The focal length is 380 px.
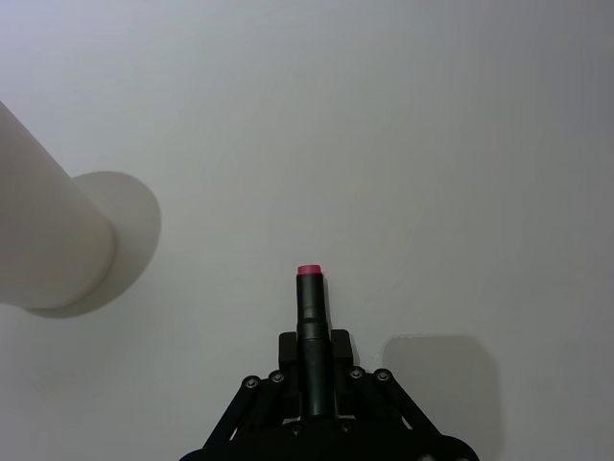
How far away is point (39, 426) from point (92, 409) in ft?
0.07

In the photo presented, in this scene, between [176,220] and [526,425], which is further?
[176,220]

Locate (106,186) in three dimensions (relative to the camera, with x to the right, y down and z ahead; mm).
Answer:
(-104, -22, 193)

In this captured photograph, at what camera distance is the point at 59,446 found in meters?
0.15

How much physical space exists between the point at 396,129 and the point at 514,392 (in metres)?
0.14

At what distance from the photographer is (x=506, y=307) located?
169 mm

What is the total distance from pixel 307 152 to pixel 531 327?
13.4 cm

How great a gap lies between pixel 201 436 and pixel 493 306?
13.8 centimetres

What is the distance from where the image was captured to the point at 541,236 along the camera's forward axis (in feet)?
0.59

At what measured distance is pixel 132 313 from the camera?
0.564ft

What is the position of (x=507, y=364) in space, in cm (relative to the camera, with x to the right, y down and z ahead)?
(8.6, 5.8, 16.1)

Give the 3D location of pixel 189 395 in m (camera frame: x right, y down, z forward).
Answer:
(-0.051, 0.070, 0.160)

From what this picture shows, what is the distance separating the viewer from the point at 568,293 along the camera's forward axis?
170 mm

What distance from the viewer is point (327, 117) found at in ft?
0.67

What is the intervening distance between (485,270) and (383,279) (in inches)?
1.89

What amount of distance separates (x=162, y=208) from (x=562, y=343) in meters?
0.20

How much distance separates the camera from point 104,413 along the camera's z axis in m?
0.16

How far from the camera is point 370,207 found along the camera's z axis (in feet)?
0.61

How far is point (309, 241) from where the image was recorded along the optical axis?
181 mm
